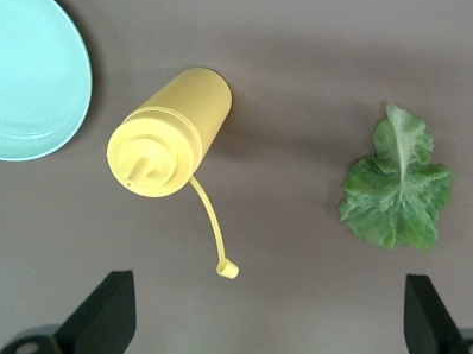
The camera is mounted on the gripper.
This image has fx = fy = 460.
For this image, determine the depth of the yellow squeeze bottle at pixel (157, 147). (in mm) 310 mm
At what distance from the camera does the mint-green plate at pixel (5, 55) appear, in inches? 18.5 in
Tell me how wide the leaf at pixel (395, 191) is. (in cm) 11.0 cm
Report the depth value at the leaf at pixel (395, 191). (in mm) 483 mm
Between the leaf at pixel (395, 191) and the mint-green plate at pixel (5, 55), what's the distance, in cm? 42.8 cm
